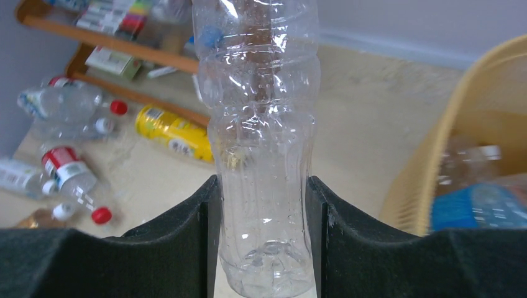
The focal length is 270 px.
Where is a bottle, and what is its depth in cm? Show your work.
Location: (24, 180)
Edges: (21, 194), (31, 165)
Size in pixels = √((31 - 21)² + (194 - 165)²) = 31 px
Real size ≈ 6.1 cm
Depth = focal length · real size / size in pixels = 270 · 6.1 / 31 = 53.1 cm
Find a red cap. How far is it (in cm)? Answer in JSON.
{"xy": [101, 215], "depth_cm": 49.5}
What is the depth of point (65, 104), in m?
0.51
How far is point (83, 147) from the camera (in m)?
0.60
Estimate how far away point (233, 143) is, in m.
0.15
